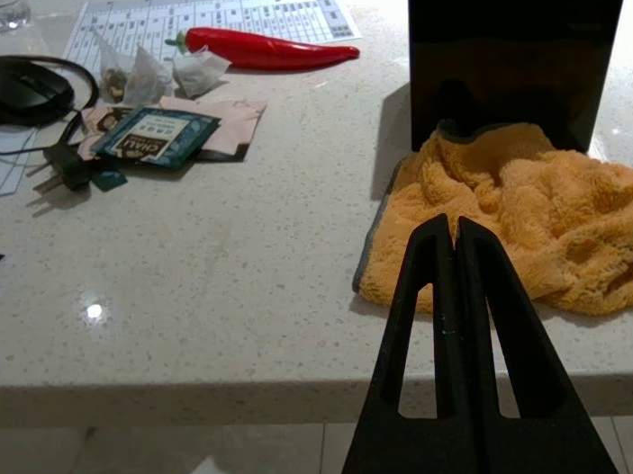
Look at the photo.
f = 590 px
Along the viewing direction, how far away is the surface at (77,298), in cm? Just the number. 36.8
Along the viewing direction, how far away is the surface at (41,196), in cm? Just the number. 45.3
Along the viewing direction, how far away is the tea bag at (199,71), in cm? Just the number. 55.3
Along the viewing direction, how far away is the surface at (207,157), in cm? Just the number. 47.0
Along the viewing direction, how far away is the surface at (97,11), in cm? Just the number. 75.8
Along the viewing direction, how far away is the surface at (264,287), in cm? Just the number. 35.4
